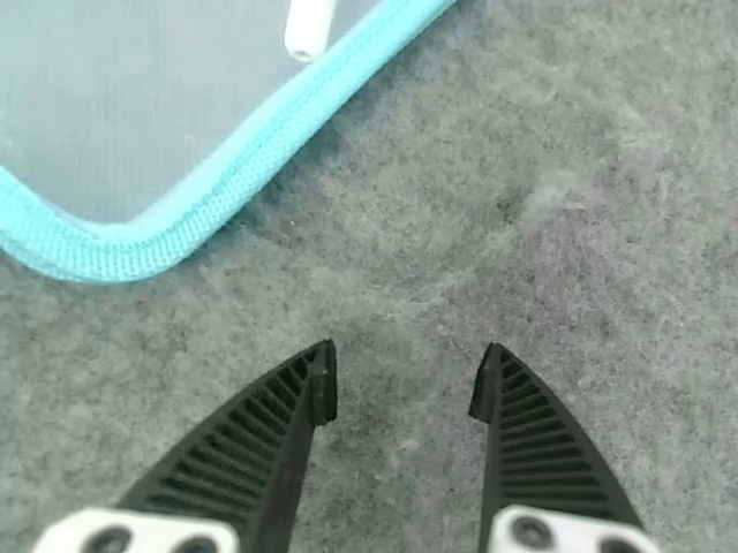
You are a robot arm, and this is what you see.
Q1. Measure how much further back the point at x=662, y=477 is relative to the point at x=62, y=298. Report lengths in cm. Tell me briefly.
A1. It's 2.6 centimeters deeper.

Q2. Distance of the pouch at x=231, y=173 from camera < 8 centimeters? Reply YES or NO.
A2. NO.

Q3. Tell me the distance from the viewpoint to the point at x=475, y=487. Report lengths in cm. Tell me briefly.
A3. Around 14.3 centimeters.

